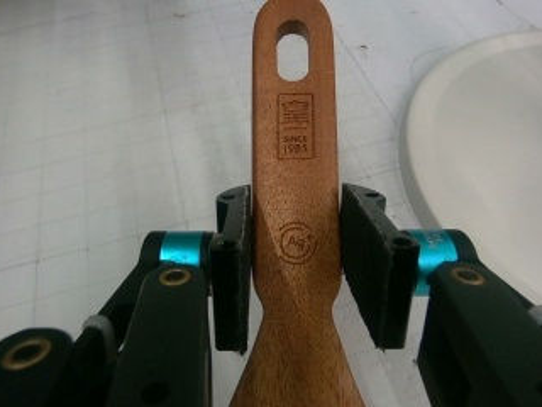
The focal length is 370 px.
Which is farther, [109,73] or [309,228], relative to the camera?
[109,73]

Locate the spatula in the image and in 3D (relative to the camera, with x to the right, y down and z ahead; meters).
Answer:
(295, 128), at (0.006, -0.019, 0.091)

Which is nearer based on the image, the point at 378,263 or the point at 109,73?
the point at 378,263

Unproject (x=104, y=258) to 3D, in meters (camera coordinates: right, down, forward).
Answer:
(-0.078, 0.026, 0.169)

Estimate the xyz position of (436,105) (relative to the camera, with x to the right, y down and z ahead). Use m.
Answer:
(0.090, -0.053, 0.203)

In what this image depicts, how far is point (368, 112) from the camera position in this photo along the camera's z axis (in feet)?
0.70

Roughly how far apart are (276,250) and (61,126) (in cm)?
18.8

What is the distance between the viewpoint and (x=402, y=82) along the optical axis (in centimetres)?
22.8

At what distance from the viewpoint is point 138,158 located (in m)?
0.20

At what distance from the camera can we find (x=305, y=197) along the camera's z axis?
89mm

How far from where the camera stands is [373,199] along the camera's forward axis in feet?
0.29

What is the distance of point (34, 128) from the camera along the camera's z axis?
214mm

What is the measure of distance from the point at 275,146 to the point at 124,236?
0.12 meters

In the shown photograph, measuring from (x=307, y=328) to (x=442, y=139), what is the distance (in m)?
0.14

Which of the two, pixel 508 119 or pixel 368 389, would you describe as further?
pixel 508 119

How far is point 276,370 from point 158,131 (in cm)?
16.4

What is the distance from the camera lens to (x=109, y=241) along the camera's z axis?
174mm

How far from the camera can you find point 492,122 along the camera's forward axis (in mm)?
196
